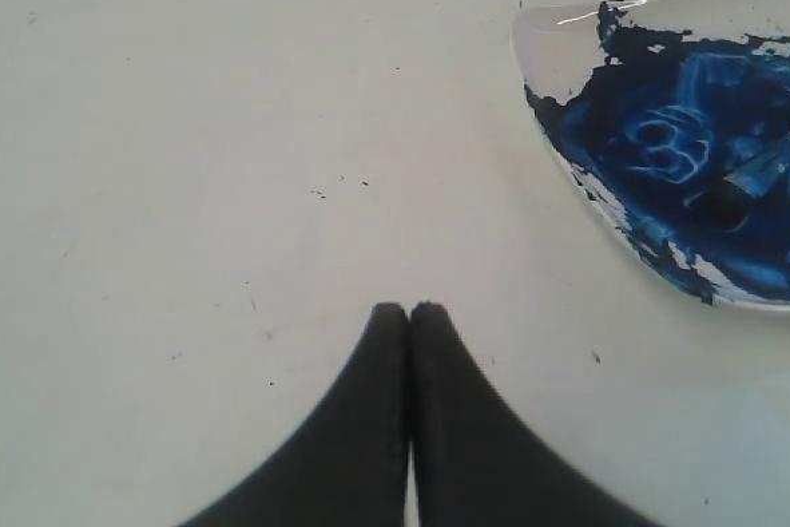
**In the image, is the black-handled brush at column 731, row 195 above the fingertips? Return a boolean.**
true

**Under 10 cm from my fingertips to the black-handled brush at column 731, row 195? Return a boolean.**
false

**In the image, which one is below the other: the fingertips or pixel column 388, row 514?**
pixel column 388, row 514

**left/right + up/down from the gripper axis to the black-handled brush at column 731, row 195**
right by 15.8 cm / down by 4.8 cm

